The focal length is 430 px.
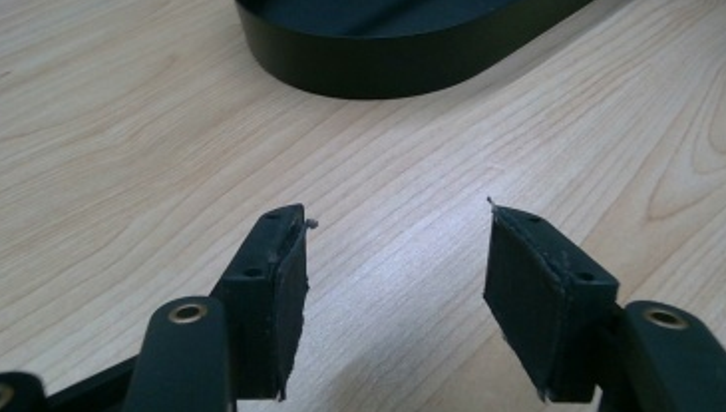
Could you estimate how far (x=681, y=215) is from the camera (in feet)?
0.483

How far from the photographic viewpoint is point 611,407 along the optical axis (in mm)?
67

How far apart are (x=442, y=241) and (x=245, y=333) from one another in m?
0.090

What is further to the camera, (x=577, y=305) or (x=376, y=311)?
(x=376, y=311)

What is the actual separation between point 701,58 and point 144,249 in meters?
0.251

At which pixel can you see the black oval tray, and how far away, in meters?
[382, 66], 0.184 meters

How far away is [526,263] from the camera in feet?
0.271

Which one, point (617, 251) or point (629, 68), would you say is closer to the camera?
point (617, 251)

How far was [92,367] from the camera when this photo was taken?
0.422 feet

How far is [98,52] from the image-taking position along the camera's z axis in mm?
239

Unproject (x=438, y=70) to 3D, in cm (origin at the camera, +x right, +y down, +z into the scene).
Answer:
(3.3, -5.9, 19.0)

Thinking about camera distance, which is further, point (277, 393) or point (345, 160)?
point (345, 160)

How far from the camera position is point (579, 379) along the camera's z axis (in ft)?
0.244

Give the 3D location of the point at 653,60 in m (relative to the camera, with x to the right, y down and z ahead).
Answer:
(0.133, -0.066, 0.199)

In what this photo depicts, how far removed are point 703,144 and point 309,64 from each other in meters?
0.161

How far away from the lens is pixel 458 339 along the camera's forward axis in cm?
12.7

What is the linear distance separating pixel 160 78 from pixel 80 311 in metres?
0.128

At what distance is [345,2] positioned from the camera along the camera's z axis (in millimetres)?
246
